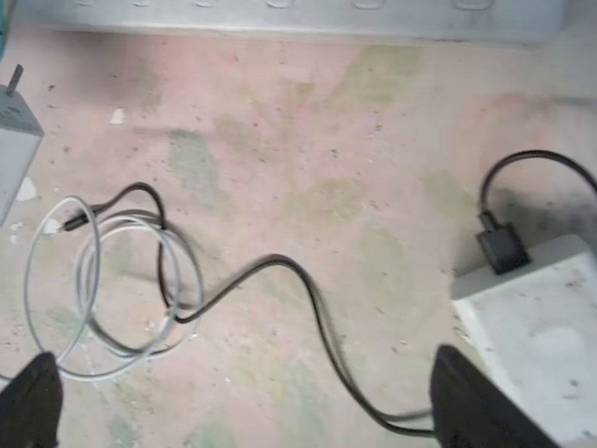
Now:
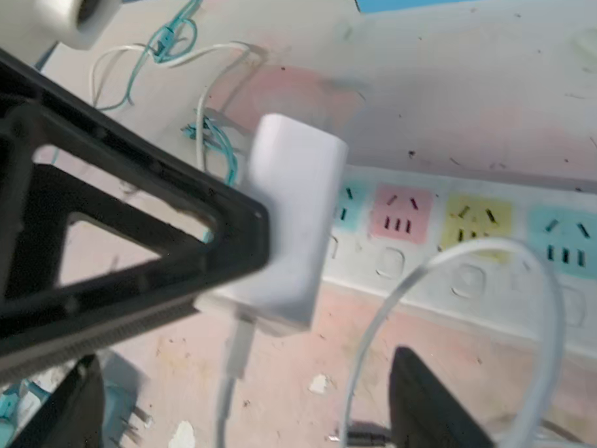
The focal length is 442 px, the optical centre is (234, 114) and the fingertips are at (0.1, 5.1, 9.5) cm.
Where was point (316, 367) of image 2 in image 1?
[115, 103]
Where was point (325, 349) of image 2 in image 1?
[120, 86]
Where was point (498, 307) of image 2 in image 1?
[230, 8]
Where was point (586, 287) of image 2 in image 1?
out of view
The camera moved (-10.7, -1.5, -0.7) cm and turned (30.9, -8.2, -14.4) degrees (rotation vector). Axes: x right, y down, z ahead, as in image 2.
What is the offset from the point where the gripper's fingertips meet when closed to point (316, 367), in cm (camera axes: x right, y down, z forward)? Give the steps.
Match in image 1: (115, 103)
Lens distortion: small
With the camera's turn undone = (115, 103) rotated by (-30.9, 8.2, 14.4) degrees = (146, 331)
Disparity in x = 146 - 316 = -170 px
Pixels from centre = 146 - 234 = -88 px
Depth = (focal length * move right - pixels from centre * move ahead) / disparity = (442 * (-10.7) - (-88) * (-0.7)) / (-170) = (-4729.4 - 61.6) / (-170) = -4791 / (-170) = 28.2 cm
Right of the camera ~ 5.2 cm
Down from the camera ~ 15.0 cm
From the fingertips = (right, down, depth) - fingertips = (5.2, 15.0, 28.2) - (0.1, 5.1, 9.5) = (5.1, 9.9, 18.7) cm
Between the fingers? no
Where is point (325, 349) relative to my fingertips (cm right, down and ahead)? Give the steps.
Match in image 1: (120, 86)
Lens distortion: small
With the camera's turn undone = (120, 86) rotated by (-30.9, 8.2, 14.4) degrees = (157, 313)
Disparity in x = 157 - 325 = -168 px
Pixels from centre = 157 - 234 = -77 px
Depth = (focal length * move right - pixels from centre * move ahead) / disparity = (442 * (-10.7) - (-77) * (-0.7)) / (-168) = (-4729.4 - 53.9) / (-168) = -4783.3 / (-168) = 28.5 cm
Right of the camera ~ 5.9 cm
Down from the camera ~ 14.1 cm
From the fingertips = (right, down, depth) - fingertips = (5.9, 14.1, 28.5) - (0.1, 5.1, 9.5) = (5.8, 9.0, 19.0) cm
Between the fingers? no
